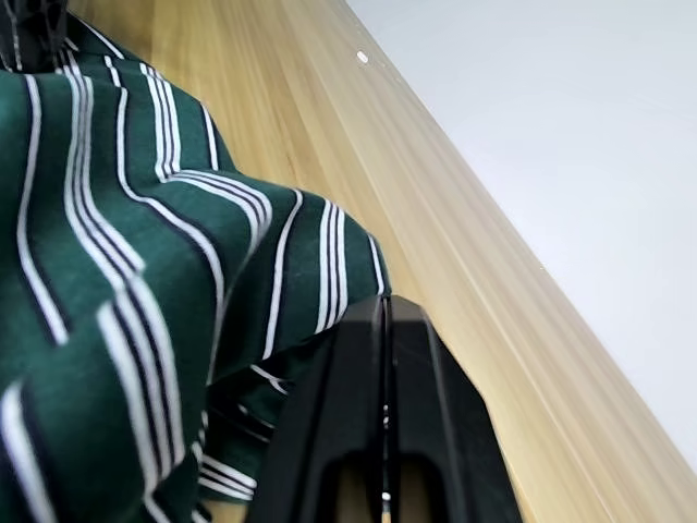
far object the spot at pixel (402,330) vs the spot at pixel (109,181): the spot at pixel (109,181)
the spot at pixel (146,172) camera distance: 0.160 m
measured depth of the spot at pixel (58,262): 0.118 m
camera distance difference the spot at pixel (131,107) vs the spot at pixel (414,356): 0.109 m
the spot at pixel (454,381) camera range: 0.063 m
